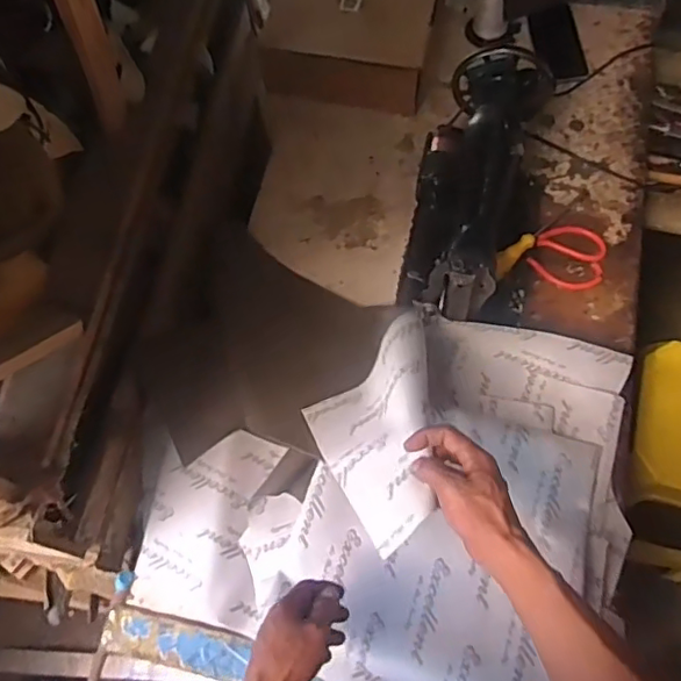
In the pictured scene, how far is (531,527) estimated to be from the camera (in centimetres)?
76.7

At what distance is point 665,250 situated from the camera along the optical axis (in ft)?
5.555

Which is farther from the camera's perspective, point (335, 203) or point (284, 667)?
point (335, 203)

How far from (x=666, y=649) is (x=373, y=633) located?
91.8cm

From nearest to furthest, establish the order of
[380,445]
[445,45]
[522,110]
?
[380,445] → [522,110] → [445,45]

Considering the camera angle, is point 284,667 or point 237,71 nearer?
point 284,667

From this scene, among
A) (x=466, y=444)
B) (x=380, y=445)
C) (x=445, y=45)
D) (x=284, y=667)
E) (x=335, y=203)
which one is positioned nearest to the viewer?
(x=284, y=667)

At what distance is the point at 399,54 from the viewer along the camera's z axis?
1.004 m

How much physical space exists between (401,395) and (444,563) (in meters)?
0.222

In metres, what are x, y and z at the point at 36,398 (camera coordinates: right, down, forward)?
(-0.339, 0.064, 0.730)

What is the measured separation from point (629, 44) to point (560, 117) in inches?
7.39

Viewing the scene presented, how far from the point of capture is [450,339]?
0.882m

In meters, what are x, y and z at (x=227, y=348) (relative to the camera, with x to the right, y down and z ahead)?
(-0.155, 0.010, 0.895)

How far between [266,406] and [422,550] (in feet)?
0.838

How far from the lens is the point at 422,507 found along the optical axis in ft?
2.021

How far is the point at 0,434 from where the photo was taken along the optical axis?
0.709 metres

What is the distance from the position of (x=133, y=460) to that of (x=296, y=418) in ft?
0.965

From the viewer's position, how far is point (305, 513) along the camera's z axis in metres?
0.793

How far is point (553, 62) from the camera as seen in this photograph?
3.562 ft

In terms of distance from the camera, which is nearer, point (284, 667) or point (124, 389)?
point (284, 667)

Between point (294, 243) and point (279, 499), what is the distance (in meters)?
0.383

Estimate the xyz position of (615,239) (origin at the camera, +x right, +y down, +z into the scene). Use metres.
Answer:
(0.395, -0.144, 0.941)

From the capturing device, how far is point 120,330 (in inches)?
35.56
